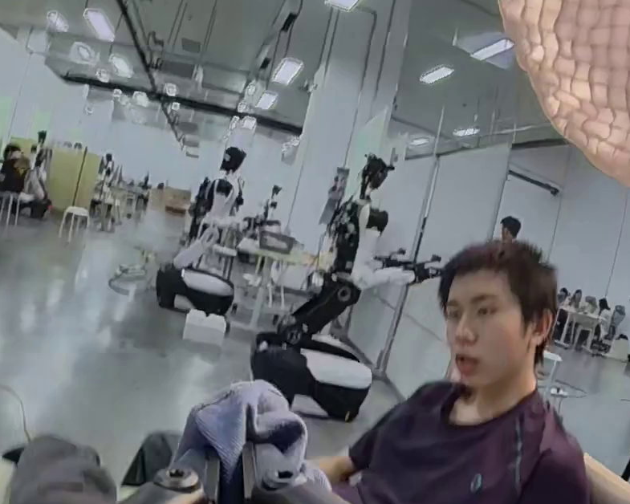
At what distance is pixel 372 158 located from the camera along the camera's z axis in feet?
8.654

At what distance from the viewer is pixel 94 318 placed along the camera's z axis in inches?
121.80

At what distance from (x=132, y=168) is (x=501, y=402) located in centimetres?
698.4

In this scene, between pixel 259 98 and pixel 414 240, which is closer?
pixel 414 240

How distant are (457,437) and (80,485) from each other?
0.613 m

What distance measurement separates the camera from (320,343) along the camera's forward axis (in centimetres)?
275.8

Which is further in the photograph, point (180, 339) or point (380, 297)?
point (380, 297)

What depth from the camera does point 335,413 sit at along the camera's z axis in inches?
99.41

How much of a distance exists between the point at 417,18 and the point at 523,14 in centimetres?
604.8

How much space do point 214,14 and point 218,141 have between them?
222.9 centimetres

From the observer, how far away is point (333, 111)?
5.831m

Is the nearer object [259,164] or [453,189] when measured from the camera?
[453,189]

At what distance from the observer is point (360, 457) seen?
829 millimetres

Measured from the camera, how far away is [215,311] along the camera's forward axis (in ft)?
12.453

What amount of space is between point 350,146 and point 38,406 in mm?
4967

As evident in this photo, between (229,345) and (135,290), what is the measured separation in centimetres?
134.6

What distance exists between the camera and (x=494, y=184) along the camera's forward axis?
8.295ft

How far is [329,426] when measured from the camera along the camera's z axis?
8.088 feet

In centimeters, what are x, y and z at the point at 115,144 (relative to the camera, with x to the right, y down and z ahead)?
(-312.4, -171.9, 660.2)

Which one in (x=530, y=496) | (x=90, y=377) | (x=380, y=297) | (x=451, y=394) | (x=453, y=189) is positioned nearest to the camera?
(x=530, y=496)

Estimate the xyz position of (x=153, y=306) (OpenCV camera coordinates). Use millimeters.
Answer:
(-1408, 489, 3811)

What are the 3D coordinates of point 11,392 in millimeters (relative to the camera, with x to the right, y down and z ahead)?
(-1390, 667, 1735)

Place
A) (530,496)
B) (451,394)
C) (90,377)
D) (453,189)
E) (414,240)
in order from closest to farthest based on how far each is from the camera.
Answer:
(530,496)
(451,394)
(90,377)
(453,189)
(414,240)
